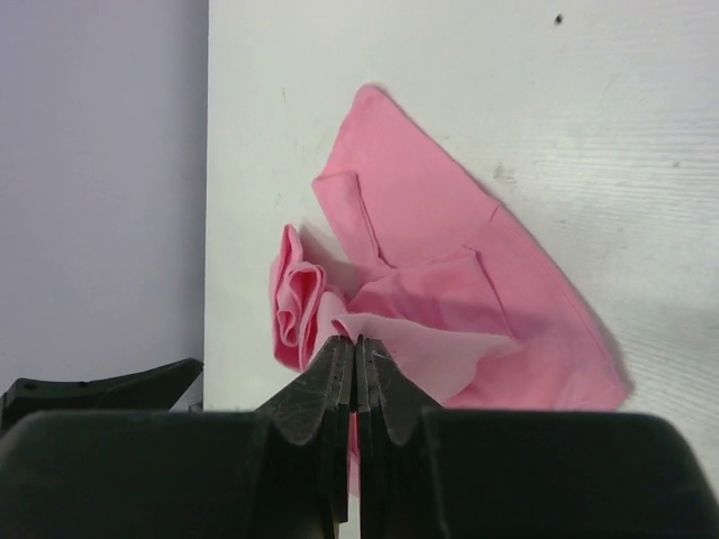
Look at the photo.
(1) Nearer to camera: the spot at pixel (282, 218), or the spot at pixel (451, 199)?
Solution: The spot at pixel (451, 199)
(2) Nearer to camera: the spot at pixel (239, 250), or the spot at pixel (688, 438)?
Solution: The spot at pixel (688, 438)
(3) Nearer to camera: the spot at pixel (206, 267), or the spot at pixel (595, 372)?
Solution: The spot at pixel (595, 372)
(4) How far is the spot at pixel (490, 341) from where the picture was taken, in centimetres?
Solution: 31.6 cm
